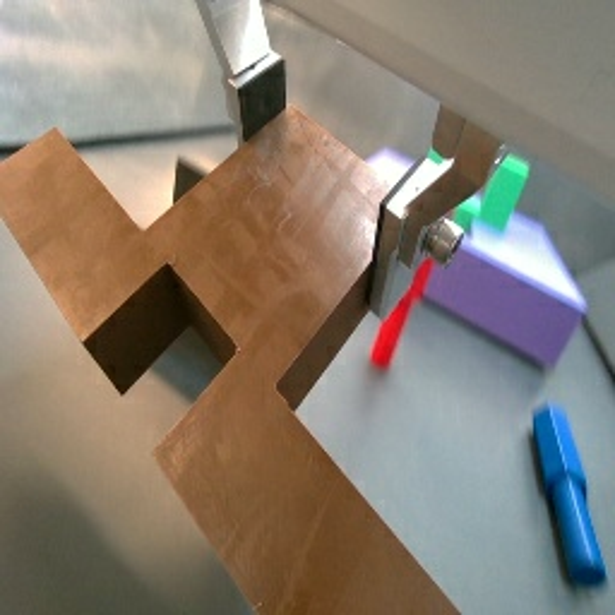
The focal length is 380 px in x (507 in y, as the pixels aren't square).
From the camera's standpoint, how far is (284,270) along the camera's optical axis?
0.118 meters

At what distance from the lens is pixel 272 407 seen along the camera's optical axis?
0.099 metres

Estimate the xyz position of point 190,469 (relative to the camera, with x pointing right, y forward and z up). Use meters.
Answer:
(-0.027, 0.091, -0.030)

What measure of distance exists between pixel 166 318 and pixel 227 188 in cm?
4.0

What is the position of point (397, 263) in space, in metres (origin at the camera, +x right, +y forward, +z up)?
(0.031, 0.120, 0.011)

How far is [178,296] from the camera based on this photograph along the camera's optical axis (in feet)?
0.425

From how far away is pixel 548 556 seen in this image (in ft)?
0.631

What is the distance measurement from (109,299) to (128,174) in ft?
0.961

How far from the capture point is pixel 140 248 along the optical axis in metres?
0.119

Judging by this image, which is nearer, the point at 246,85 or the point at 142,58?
the point at 246,85

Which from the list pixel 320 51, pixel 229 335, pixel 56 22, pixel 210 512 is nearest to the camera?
pixel 210 512

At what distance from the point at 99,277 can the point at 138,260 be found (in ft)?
0.038

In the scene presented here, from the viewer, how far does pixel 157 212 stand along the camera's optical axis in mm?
328

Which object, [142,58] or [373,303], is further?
[142,58]

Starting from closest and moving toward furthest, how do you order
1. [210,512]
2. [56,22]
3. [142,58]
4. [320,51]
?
[210,512] → [56,22] → [142,58] → [320,51]

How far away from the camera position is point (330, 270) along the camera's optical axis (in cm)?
11.8

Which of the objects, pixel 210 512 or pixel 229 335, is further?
pixel 229 335

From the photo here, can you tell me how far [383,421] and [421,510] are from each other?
0.155 feet

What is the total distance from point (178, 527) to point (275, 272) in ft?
0.291

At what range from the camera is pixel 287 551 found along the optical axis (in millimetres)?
84

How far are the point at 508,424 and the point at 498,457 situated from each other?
38 mm

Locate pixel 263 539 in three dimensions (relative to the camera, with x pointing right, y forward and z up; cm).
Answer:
(-0.9, 8.5, -4.0)

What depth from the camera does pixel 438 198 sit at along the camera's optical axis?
3.89 inches
